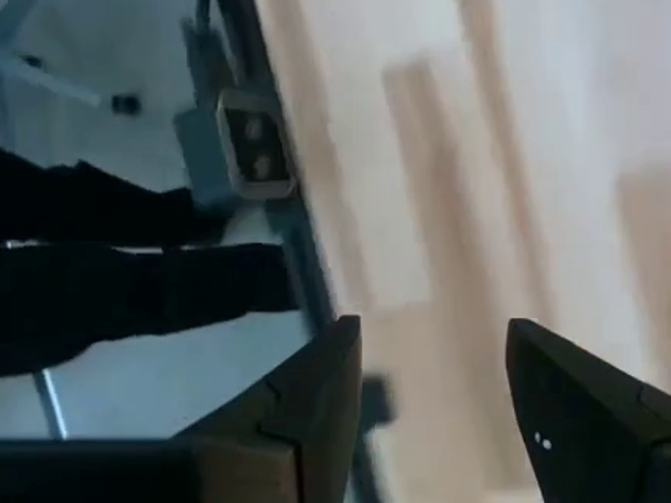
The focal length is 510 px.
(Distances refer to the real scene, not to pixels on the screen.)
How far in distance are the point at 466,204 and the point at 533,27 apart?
81 mm

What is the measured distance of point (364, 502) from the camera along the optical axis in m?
0.278

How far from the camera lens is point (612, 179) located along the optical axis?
0.204m

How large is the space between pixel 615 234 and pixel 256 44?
0.199 m

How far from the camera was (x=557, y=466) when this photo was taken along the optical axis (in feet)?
0.254

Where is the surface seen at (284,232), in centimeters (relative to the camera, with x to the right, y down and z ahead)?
(-2.6, -1.0, 27.4)

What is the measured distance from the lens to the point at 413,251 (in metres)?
0.247

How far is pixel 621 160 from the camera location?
20.1cm

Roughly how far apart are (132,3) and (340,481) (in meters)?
1.451

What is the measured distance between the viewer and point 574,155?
210 millimetres

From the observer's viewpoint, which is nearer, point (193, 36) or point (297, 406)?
point (297, 406)

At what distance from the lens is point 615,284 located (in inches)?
8.22

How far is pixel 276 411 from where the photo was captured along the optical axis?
67 millimetres

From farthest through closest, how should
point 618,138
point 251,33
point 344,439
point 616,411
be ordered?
1. point 251,33
2. point 618,138
3. point 344,439
4. point 616,411

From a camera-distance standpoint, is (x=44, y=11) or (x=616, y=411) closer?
(x=616, y=411)

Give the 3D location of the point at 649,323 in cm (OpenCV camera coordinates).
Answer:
(13.5, 3.1, 20.5)

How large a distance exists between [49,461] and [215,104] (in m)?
0.204

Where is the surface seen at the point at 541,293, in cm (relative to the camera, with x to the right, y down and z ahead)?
(9.4, 1.9, 22.3)

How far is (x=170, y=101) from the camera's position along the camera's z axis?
128.4 cm

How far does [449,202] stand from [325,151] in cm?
6.9

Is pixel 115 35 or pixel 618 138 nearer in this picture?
pixel 618 138

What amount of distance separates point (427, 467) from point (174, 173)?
1173 millimetres

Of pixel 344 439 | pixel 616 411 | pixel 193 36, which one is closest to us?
pixel 616 411
